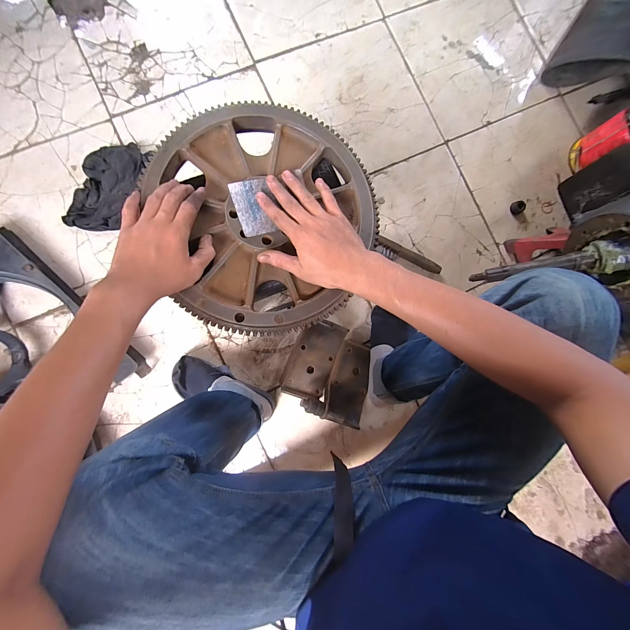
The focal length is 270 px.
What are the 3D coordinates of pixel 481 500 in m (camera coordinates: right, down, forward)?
(0.213, 0.238, 0.341)

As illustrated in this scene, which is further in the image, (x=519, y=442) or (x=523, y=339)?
(x=519, y=442)

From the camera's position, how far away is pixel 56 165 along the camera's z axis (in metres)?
0.658

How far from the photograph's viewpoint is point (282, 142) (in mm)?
372

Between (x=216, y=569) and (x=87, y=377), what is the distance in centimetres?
20.5

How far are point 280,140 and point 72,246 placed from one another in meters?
0.620

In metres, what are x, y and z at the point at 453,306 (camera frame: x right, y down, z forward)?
(0.138, -0.008, 0.264)

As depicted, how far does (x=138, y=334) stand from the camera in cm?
64.9

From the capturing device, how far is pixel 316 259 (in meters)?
0.322

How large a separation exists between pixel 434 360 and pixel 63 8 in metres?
1.221

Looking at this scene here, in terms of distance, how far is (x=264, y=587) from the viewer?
10.33 inches

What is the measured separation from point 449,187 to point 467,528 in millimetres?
770

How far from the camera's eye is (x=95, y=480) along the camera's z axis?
0.750 ft

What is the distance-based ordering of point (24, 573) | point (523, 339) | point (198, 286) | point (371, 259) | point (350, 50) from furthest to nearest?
point (350, 50)
point (198, 286)
point (371, 259)
point (523, 339)
point (24, 573)

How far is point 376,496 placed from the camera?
36.9 cm

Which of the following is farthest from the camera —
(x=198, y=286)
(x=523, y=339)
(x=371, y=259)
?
(x=198, y=286)

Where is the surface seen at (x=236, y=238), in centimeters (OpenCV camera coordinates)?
(-10.3, -10.1, 34.8)

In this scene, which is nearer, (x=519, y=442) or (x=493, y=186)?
(x=519, y=442)

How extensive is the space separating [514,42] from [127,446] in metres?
1.293

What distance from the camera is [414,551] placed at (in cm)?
25.6

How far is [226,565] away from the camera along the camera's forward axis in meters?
0.245

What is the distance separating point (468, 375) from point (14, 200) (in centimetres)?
104.4
